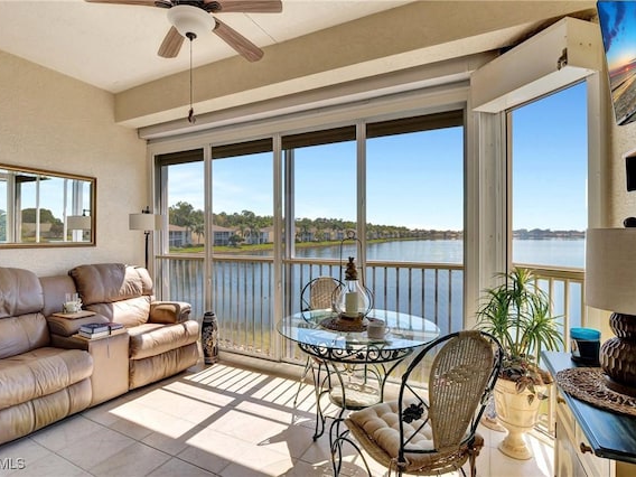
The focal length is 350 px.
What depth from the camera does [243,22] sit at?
2699 millimetres

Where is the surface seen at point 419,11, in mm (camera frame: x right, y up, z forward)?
(718, 1613, 2499)

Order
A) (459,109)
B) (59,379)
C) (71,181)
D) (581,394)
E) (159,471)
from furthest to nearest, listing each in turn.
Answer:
(71,181)
(459,109)
(59,379)
(159,471)
(581,394)

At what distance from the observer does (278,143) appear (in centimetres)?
375

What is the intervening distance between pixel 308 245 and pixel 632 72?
275cm

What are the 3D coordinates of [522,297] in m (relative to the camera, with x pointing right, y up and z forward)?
(1.41, -0.41, 2.46)

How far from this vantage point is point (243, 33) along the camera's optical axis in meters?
2.86

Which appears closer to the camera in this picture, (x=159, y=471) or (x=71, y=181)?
(x=159, y=471)

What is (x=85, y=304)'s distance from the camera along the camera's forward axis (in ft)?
11.2

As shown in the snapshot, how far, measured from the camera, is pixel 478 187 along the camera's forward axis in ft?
9.23

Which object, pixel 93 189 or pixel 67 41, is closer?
pixel 67 41

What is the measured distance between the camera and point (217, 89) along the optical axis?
3357 millimetres

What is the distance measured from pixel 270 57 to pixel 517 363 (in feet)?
10.2

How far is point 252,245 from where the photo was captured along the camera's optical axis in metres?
4.01

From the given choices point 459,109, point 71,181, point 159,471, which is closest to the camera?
point 159,471

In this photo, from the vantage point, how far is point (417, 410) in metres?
1.73

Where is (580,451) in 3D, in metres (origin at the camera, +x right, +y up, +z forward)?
(0.97, -0.79, 1.32)

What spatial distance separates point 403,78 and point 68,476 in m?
3.61

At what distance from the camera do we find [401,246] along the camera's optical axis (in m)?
3.28

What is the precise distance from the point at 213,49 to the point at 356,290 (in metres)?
2.52

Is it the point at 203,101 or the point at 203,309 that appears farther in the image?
the point at 203,309

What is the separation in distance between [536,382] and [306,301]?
6.40 ft

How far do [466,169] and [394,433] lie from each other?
2.15 metres
